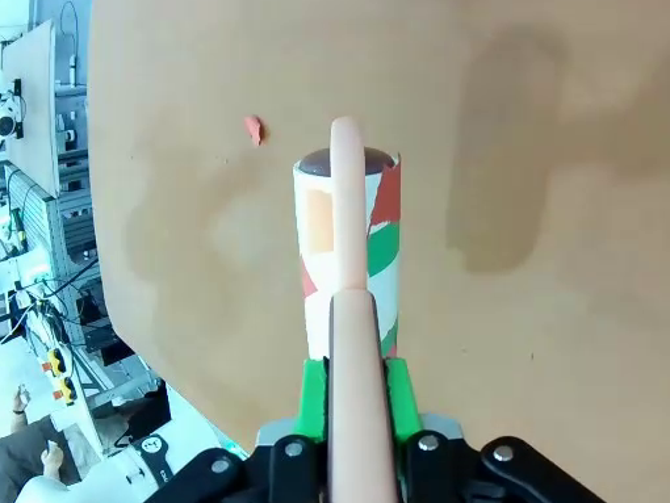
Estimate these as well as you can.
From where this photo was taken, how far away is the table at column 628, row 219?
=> 213 mm
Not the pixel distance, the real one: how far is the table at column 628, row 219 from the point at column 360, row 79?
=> 195 mm
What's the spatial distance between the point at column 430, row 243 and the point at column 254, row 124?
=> 191 mm
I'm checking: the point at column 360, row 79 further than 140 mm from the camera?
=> yes
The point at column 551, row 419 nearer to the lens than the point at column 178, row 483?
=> no
